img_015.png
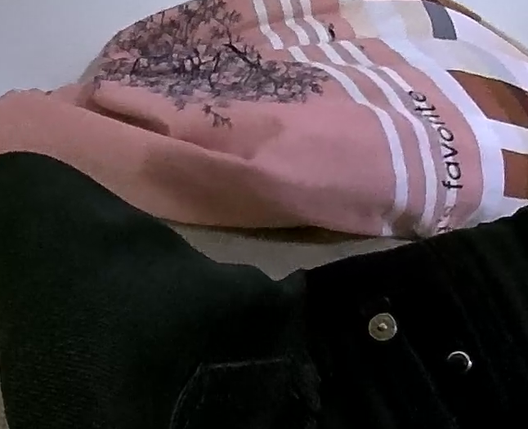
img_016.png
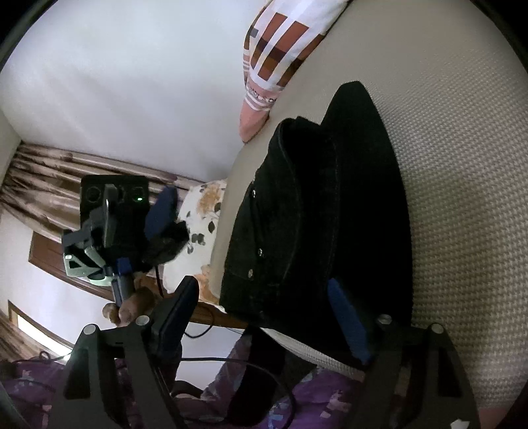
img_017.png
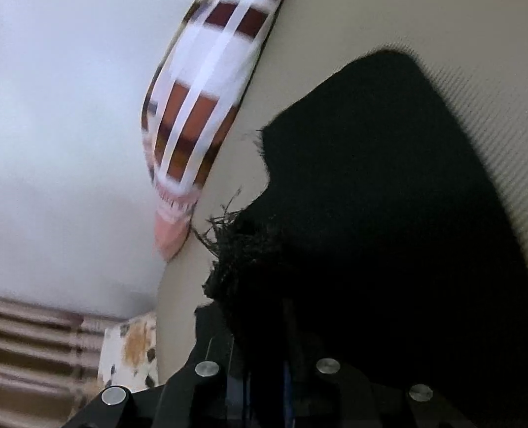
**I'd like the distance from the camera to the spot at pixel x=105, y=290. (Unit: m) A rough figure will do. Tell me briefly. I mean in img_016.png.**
Around 1.09 metres.

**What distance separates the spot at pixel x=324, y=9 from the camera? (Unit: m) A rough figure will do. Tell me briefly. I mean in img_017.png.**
0.28 metres from the camera.

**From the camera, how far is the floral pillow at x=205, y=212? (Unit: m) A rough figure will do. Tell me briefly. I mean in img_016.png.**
Depth: 0.96 metres.

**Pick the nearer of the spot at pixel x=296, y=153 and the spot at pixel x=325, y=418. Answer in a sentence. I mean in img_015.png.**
The spot at pixel x=325, y=418 sits closer.

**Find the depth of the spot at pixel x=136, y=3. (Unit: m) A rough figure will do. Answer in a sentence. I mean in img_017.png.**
I'd say 0.46 metres.

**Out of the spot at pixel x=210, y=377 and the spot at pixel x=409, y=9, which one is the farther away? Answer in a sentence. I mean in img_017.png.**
The spot at pixel x=409, y=9 is deeper.

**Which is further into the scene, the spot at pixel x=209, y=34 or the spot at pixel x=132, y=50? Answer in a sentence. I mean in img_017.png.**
The farther one is the spot at pixel x=132, y=50.

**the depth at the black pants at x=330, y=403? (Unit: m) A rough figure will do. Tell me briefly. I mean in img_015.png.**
Looks like 0.14 metres.

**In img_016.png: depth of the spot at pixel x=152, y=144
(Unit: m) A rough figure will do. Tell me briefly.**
1.02 metres.

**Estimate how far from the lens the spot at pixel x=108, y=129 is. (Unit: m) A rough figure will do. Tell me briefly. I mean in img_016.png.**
Around 0.85 metres.

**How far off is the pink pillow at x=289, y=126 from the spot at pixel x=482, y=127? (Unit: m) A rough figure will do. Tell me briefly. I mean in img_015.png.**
Looks like 0.15 metres.

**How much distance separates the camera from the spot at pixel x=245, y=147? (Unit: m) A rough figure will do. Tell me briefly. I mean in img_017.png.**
Somewhere near 0.41 metres.

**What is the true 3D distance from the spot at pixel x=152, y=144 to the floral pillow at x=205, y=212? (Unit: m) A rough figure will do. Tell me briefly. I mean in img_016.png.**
About 0.56 metres apart.

